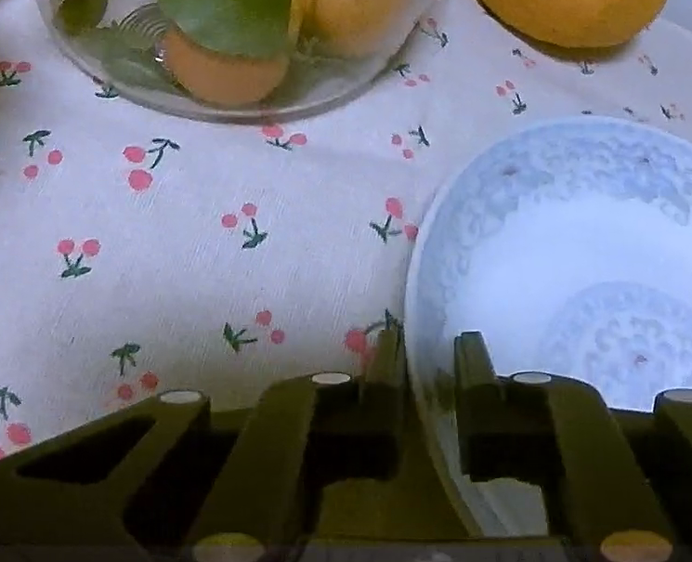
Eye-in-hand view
- How far from the spot at <528, 29> is the spot at <423, 322>?
a: 27.0 cm
b: 15.1 cm
- b
- So how far away from us is the spot at <528, 29> in this picture?
a: 45.8 cm
b: 25.2 cm
- b
- What's the depth to the spot at <567, 233>?
a: 34.6 cm
b: 20.4 cm
c: 12.0 cm
- b
- Please identify which of the spot at <511, 310> and the spot at <423, 322> is nearest the camera.
a: the spot at <511, 310>
b: the spot at <423, 322>
- b
- Out of the spot at <11, 280> and the spot at <378, 216>, which one is the farther away?
a: the spot at <11, 280>
b: the spot at <378, 216>
- b
- Please report the distance between the lens and the spot at <530, 364>.
a: 8.7 cm
b: 17.9 cm
- b
